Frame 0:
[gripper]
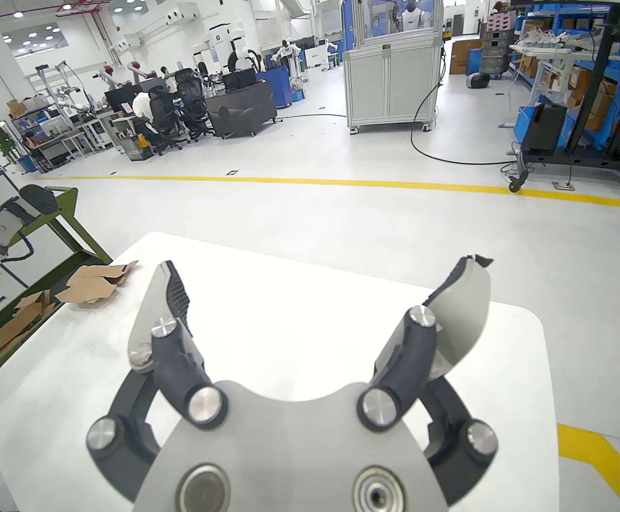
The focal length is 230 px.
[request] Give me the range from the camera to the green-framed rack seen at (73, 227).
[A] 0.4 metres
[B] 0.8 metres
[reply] [B] 0.8 metres
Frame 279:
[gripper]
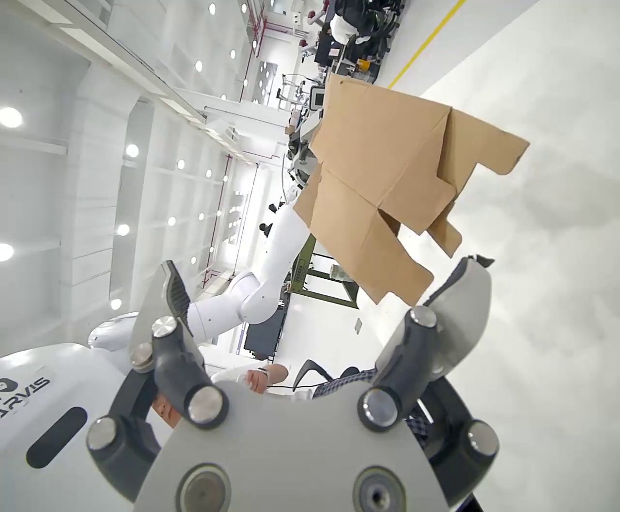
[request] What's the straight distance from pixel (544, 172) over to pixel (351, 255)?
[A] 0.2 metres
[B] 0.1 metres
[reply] [A] 0.2 metres
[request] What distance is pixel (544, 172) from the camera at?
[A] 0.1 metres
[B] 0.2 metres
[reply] [B] 0.2 metres
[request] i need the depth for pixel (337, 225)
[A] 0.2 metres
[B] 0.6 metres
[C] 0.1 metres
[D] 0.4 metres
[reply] [A] 0.2 metres
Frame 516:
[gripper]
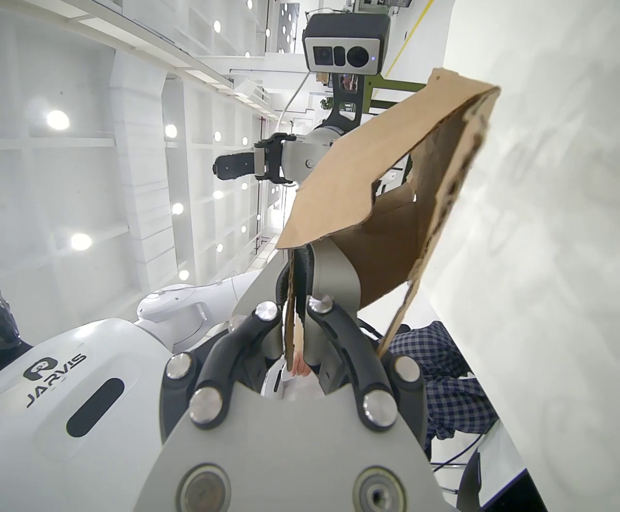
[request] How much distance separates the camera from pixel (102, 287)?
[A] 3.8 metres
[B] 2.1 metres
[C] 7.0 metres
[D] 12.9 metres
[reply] [A] 3.8 metres
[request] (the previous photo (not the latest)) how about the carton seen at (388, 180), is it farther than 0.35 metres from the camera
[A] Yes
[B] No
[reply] [B] No
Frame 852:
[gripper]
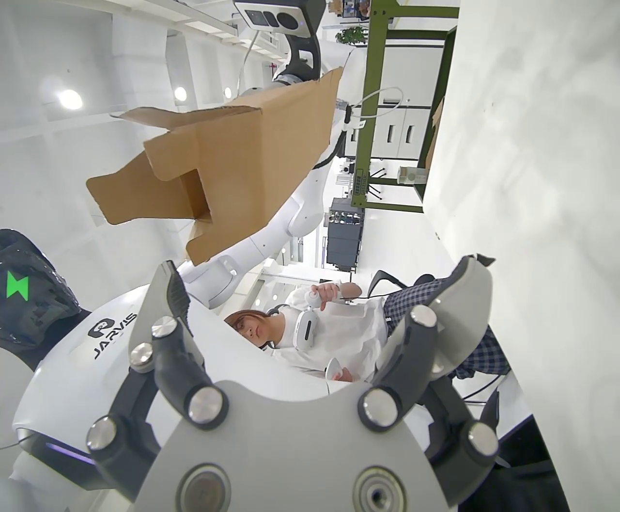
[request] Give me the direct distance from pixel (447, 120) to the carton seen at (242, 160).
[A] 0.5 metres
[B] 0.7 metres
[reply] [A] 0.5 metres
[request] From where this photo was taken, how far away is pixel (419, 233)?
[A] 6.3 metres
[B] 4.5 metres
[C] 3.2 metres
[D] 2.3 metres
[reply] [D] 2.3 metres
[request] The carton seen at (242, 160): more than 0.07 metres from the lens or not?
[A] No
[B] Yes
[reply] [B] Yes
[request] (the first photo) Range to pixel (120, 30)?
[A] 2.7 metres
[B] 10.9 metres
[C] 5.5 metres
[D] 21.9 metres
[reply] [C] 5.5 metres
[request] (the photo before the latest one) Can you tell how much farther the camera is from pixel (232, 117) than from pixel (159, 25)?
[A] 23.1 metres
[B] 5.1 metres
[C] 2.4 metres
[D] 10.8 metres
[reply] [C] 2.4 metres
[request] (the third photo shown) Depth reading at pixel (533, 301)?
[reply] 0.2 metres.
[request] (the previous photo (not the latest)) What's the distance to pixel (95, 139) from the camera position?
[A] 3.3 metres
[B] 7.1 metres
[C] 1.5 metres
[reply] [A] 3.3 metres
